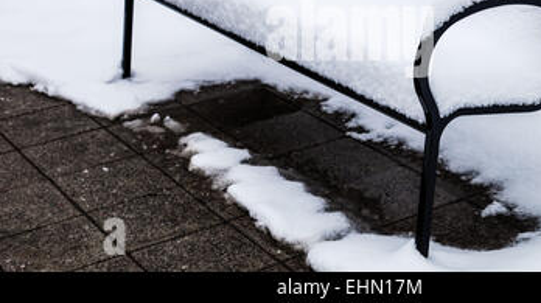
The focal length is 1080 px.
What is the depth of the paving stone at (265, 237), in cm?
335.2
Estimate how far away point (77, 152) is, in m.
3.98
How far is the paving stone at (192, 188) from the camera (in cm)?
373.0
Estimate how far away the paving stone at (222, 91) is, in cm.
459.0
